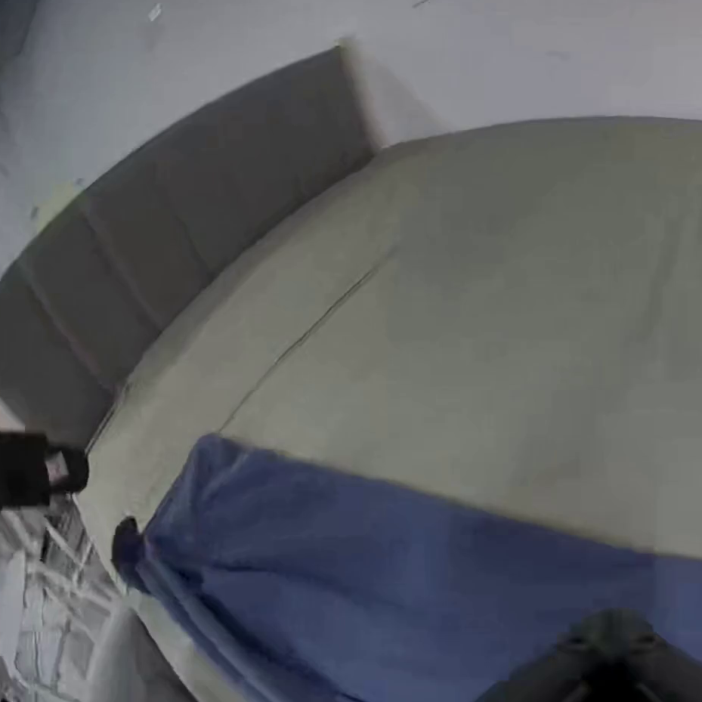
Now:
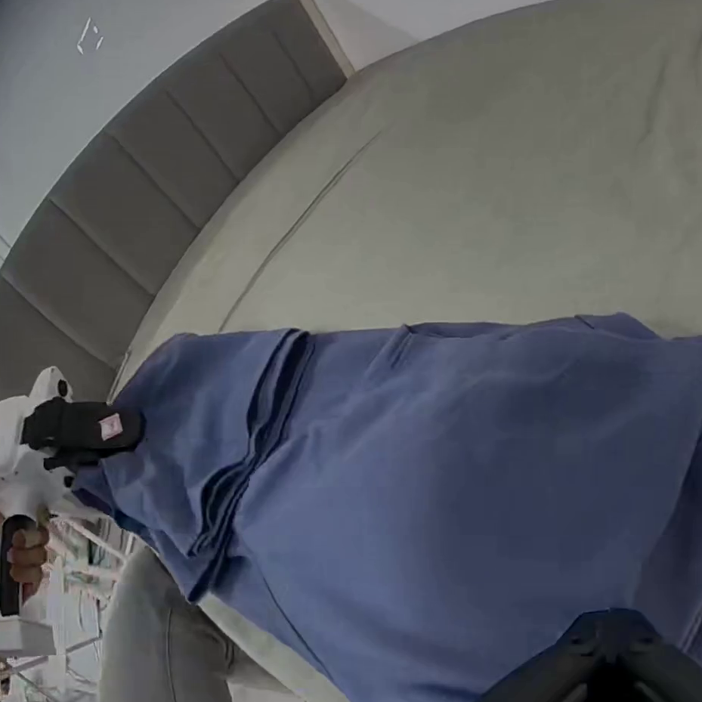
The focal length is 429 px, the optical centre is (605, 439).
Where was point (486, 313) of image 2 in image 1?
[489, 508]
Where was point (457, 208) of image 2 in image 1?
[468, 377]
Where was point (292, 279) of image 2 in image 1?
[302, 397]
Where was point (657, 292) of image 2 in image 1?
[640, 518]
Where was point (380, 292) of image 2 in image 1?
[390, 451]
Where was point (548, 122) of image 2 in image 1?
[562, 290]
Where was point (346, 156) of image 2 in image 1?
[366, 261]
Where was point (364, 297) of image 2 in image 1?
[374, 451]
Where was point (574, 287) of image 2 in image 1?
[569, 500]
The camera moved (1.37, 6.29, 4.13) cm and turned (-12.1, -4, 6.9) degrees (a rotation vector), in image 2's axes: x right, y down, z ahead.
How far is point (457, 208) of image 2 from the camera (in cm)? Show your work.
Match in image 1: (468, 377)
Lens distortion: too large to triangulate
Depth ≈ 26.9 cm
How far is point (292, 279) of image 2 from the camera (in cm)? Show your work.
Match in image 1: (302, 397)
Lens distortion: too large to triangulate
Depth ≈ 29.3 cm
